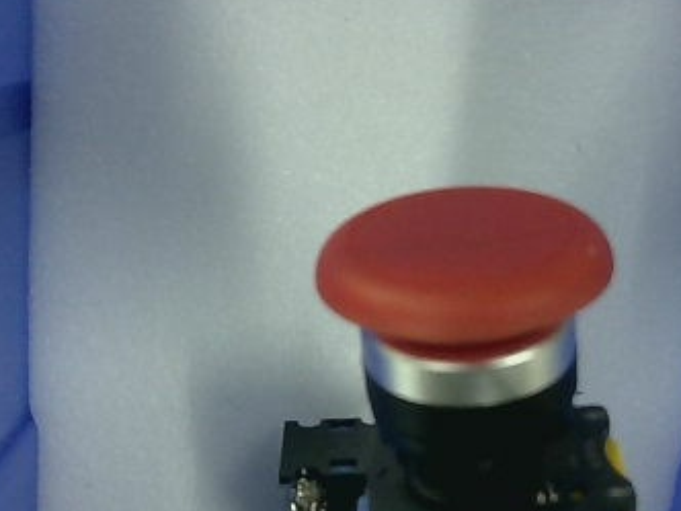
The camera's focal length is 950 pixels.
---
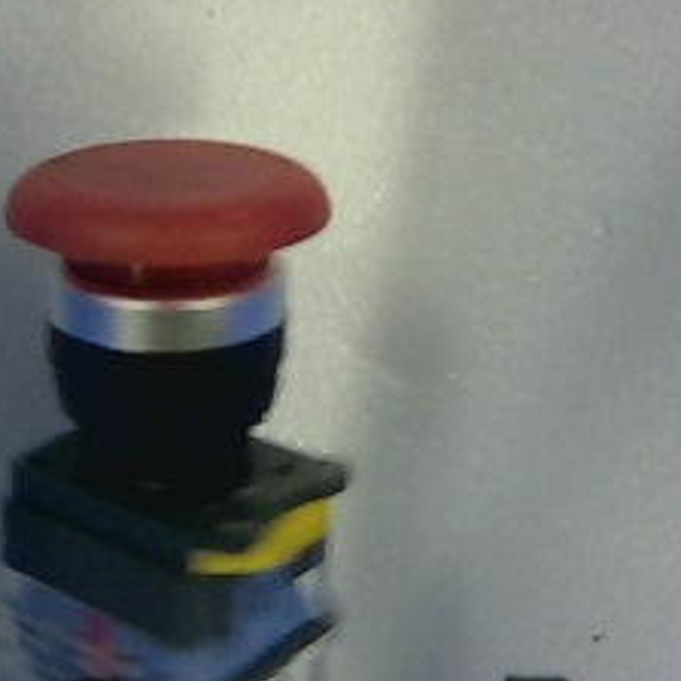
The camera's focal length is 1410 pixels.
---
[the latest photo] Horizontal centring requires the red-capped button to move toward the right.
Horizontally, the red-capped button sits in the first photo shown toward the right.
